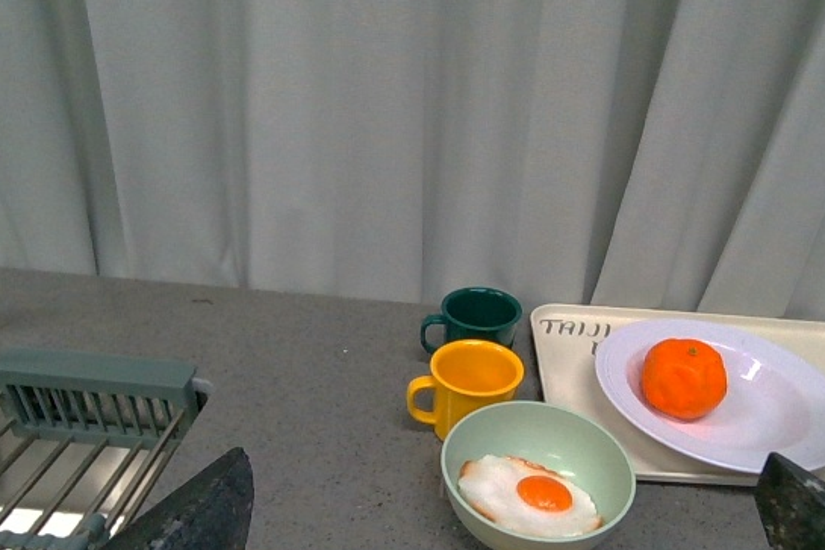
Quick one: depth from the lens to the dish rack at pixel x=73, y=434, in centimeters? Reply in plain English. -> From the lens, the dish rack at pixel x=73, y=434 is about 59.2 cm away.
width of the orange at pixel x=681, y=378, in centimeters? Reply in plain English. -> The breadth of the orange at pixel x=681, y=378 is about 7.1 cm.
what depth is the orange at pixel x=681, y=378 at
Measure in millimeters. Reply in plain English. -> In camera coordinates, the orange at pixel x=681, y=378 has a depth of 529 mm.
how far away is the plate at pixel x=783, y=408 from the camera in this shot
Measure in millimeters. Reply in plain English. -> In this image, the depth of the plate at pixel x=783, y=408 is roughly 580 mm.
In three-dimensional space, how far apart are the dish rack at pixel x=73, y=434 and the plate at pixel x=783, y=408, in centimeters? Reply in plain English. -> Going straight from the dish rack at pixel x=73, y=434 to the plate at pixel x=783, y=408 covers 69.5 cm.
